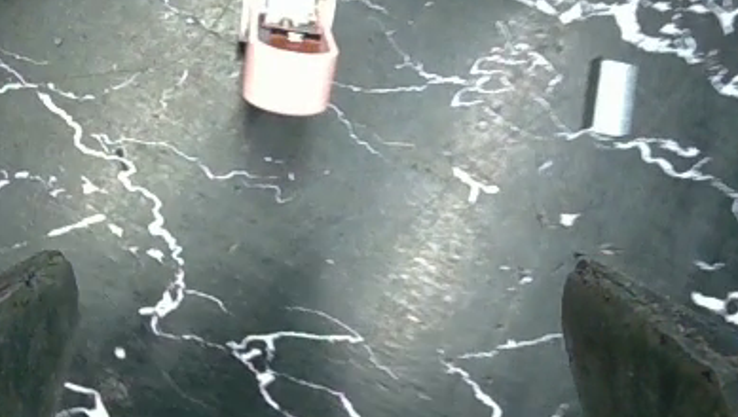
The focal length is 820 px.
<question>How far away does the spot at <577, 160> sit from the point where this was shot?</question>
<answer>28.2 cm</answer>
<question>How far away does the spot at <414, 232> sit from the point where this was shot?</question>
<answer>26.9 cm</answer>
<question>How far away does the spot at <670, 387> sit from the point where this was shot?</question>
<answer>10.5 cm</answer>
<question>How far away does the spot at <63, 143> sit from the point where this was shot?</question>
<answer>24.8 cm</answer>
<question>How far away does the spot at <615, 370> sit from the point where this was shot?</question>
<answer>12.5 cm</answer>
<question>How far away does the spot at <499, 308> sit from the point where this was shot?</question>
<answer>27.4 cm</answer>
